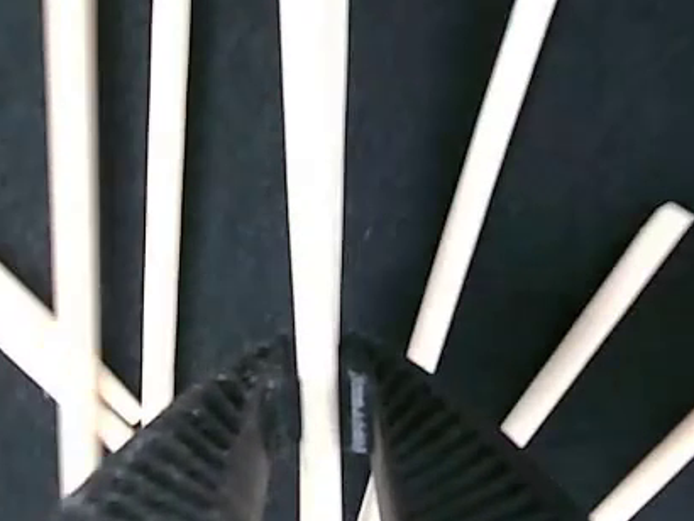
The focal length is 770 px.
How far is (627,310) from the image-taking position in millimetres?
151

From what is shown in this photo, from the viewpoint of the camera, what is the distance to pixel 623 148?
0.14m

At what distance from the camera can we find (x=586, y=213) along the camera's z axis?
145mm

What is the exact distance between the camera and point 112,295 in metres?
0.15

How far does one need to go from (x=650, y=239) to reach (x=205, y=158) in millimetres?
84

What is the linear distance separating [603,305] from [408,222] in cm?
4.1

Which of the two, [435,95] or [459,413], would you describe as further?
[435,95]

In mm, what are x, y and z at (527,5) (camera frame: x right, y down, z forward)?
(31, -43, 131)

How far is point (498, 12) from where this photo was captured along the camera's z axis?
0.13 m

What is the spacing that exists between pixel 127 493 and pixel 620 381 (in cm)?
10.3

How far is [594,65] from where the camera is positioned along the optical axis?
0.448 ft

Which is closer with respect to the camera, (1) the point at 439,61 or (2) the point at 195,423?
(2) the point at 195,423

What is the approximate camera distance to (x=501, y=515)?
9.1 centimetres

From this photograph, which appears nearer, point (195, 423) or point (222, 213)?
point (195, 423)

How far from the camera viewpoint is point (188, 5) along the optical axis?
5.13 inches

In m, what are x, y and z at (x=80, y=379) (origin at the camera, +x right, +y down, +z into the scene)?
(-0.052, 0.023, 0.150)

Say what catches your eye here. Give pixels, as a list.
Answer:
- chopstick (313, 115)

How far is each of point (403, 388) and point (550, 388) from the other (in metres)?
0.05
